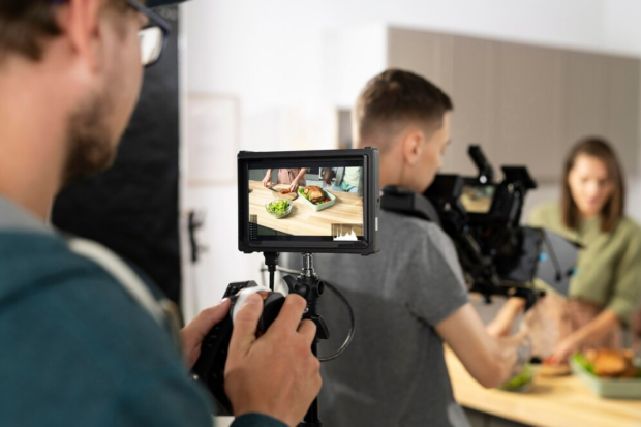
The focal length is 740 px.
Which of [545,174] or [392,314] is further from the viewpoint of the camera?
[545,174]

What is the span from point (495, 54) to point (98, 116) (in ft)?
10.1

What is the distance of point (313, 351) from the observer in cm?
67

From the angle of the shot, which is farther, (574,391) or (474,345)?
(574,391)

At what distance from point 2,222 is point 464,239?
3.07 ft

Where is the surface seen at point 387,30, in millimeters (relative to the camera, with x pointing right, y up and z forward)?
(258, 707, 2875)

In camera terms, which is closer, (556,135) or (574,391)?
(574,391)

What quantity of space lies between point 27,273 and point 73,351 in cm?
4

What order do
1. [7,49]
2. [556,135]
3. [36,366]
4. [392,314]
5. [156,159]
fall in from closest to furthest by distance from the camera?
1. [36,366]
2. [7,49]
3. [392,314]
4. [156,159]
5. [556,135]

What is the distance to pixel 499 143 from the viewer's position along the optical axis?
3342 mm

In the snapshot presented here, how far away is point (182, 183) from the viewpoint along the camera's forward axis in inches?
109

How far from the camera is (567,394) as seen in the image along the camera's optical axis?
198cm

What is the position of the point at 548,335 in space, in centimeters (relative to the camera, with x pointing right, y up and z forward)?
(67, -36, 219)

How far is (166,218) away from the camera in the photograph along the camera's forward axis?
2717 millimetres

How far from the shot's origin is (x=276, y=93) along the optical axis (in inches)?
124

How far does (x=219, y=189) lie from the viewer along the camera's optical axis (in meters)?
3.00

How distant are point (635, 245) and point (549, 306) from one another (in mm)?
489

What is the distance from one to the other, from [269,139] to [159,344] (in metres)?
2.79

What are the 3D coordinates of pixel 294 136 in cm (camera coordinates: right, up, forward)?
(-11, 31, 302)

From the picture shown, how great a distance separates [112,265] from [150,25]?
242mm

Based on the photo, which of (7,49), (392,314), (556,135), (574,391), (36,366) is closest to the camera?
(36,366)

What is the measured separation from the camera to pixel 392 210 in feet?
3.42

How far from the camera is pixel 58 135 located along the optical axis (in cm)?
45
